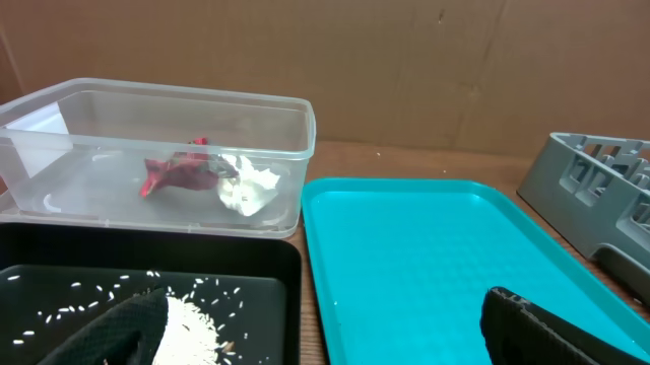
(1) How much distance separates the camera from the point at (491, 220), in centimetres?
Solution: 44.9 cm
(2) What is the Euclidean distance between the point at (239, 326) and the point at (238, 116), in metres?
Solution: 0.291 m
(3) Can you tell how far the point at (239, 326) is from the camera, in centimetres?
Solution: 26.4 cm
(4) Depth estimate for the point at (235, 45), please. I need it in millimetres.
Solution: 521 mm
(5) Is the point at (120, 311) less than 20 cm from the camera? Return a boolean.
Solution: True
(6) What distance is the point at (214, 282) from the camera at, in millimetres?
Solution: 299 mm
